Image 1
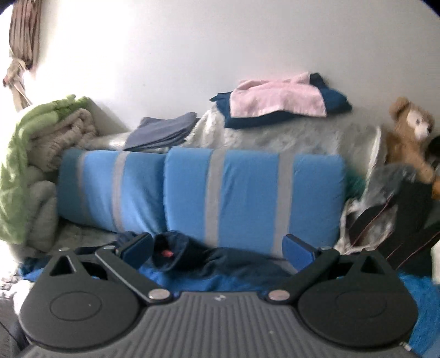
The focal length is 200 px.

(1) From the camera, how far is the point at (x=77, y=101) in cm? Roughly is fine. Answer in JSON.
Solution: {"value_cm": 87}
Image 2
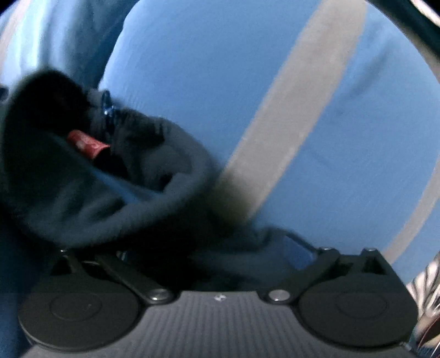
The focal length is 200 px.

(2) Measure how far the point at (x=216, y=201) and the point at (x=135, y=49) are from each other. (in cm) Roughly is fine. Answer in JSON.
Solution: {"value_cm": 14}
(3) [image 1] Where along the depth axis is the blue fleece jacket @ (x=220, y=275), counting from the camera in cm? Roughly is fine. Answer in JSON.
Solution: {"value_cm": 58}
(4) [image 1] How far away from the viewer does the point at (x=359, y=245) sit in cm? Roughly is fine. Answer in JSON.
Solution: {"value_cm": 48}
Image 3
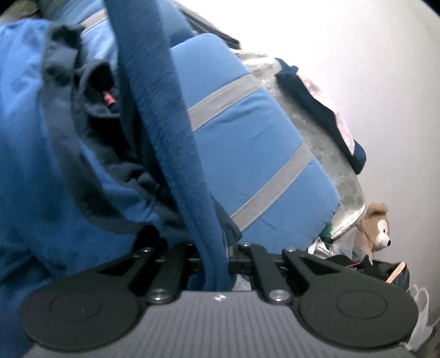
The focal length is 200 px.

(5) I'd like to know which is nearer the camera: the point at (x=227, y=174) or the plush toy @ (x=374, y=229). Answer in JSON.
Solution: {"value": "point at (x=227, y=174)"}
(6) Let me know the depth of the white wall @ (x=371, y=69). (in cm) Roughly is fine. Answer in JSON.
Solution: {"value_cm": 59}
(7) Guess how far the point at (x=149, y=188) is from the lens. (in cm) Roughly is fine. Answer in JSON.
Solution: {"value_cm": 30}
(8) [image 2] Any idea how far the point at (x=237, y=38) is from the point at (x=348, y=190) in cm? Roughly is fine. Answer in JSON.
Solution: {"value_cm": 14}
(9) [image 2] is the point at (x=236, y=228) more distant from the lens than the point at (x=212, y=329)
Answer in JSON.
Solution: {"value": true}
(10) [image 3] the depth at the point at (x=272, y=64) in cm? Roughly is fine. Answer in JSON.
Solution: {"value_cm": 50}
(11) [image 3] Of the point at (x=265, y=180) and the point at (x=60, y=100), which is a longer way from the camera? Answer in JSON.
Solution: {"value": "point at (x=265, y=180)"}
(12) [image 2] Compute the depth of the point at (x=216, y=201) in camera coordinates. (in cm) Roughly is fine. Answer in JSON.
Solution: {"value_cm": 15}
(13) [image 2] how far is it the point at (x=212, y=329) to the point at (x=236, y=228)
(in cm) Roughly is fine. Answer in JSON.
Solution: {"value_cm": 12}
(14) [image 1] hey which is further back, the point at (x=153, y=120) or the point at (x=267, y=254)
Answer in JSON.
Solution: {"value": "point at (x=153, y=120)"}
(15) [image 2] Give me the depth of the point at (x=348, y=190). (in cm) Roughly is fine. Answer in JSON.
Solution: {"value_cm": 14}
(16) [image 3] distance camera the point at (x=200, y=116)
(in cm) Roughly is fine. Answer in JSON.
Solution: {"value_cm": 37}
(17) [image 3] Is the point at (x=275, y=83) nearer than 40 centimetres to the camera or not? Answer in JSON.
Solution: {"value": false}
